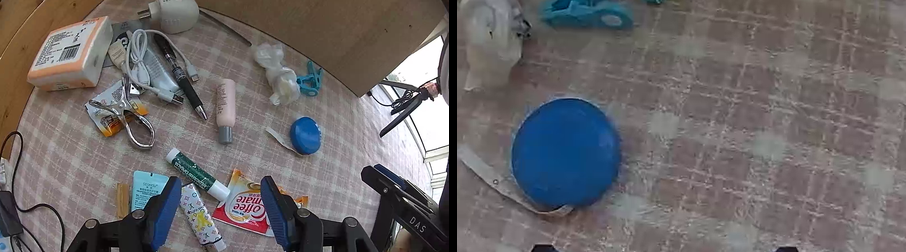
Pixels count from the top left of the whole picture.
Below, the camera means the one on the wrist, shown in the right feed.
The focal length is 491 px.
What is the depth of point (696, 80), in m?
0.221
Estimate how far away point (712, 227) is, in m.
0.197
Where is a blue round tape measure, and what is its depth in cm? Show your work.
Location: (565, 153)
Endpoints: (561, 99), (570, 207)
Size in the image = sqrt((570 - 561)**2 + (207 - 99)**2) = 108 px
True size ~ 4.7 cm
Distance from the camera = focal length * true size / size in the image = 491 * 4.7 / 108 = 21.4 cm
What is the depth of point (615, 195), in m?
0.210
